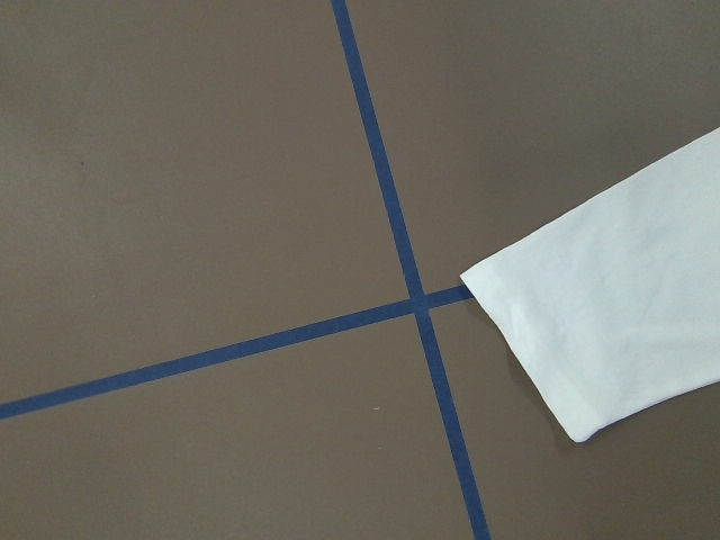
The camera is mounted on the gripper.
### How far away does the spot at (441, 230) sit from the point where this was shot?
From the lens, the spot at (441, 230) is about 35.5 cm away.

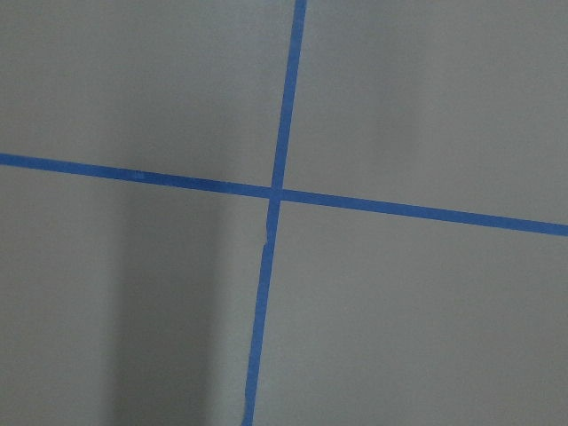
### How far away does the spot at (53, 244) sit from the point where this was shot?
From the lens, the spot at (53, 244) is about 35.9 cm away.

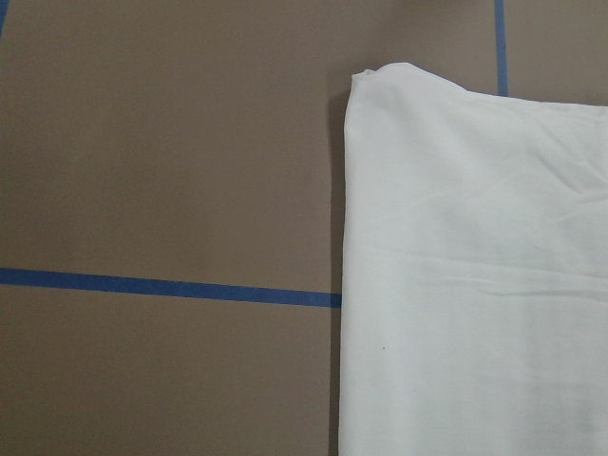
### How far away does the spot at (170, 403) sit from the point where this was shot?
From the lens, the spot at (170, 403) is about 27.6 cm away.

